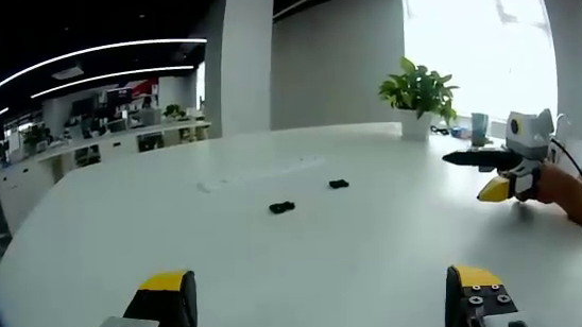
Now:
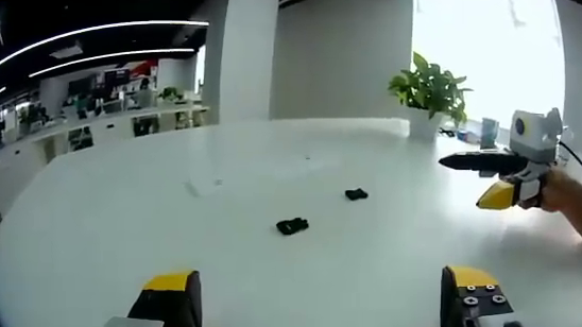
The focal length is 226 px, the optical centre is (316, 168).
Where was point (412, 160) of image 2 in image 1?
[399, 156]
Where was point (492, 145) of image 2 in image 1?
[484, 139]
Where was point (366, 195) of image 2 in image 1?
[347, 184]
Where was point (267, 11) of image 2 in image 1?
[261, 25]
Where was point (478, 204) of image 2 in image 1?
moved
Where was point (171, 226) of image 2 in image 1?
[185, 212]
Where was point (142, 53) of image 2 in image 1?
[143, 72]
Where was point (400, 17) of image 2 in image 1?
[391, 22]
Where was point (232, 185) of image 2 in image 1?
[234, 182]
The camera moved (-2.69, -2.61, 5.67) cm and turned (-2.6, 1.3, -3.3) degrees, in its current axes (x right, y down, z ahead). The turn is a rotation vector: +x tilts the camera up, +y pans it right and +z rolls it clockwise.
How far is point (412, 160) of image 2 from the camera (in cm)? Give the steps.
Match in image 1: (399, 156)
Lens distortion: too large to triangulate
Depth ≈ 52.6 cm
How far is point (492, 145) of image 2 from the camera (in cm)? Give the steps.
Match in image 1: (484, 139)
Lens distortion: too large to triangulate
Depth ≈ 75.9 cm
